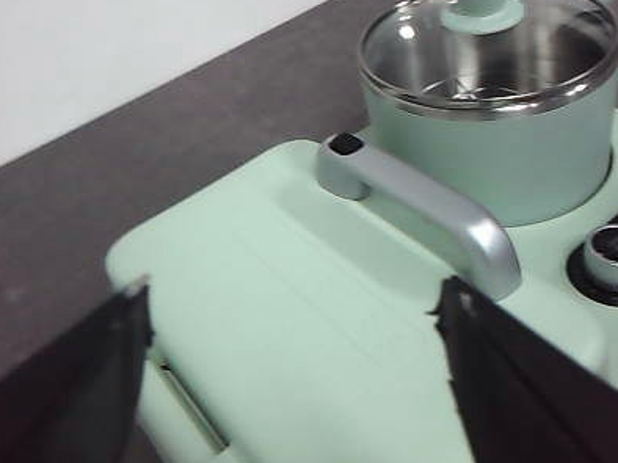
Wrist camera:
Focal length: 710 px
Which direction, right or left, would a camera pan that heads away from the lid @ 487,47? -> left
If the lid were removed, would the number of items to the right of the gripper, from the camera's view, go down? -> yes
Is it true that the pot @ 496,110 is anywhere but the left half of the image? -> yes
